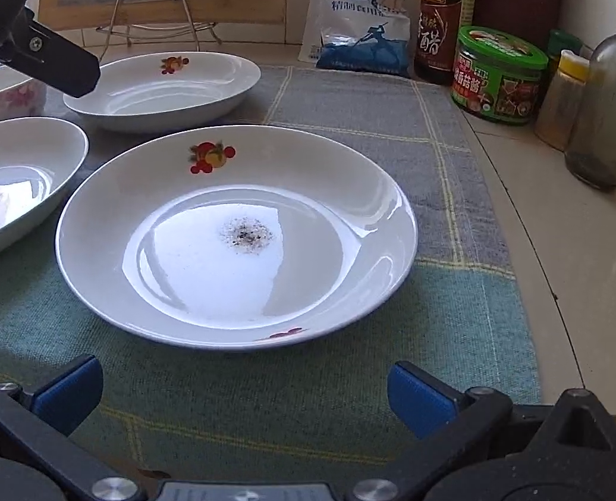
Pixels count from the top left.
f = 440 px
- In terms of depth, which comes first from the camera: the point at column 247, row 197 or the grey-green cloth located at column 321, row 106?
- The point at column 247, row 197
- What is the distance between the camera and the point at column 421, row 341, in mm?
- 205 millimetres
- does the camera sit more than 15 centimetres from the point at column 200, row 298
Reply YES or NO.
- YES
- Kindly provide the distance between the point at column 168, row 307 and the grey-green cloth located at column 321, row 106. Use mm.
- 277 millimetres
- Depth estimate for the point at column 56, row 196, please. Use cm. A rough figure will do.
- 22 centimetres
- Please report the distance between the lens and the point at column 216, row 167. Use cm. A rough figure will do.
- 29 centimetres
